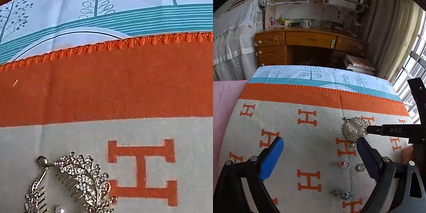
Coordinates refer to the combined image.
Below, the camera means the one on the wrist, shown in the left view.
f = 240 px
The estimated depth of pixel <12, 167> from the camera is 185 millimetres.
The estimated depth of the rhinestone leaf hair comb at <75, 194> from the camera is 156 millimetres.
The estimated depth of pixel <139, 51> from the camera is 198 millimetres.
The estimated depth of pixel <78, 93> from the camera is 197 millimetres.
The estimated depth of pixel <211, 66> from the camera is 172 millimetres.
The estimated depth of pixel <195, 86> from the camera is 168 millimetres.
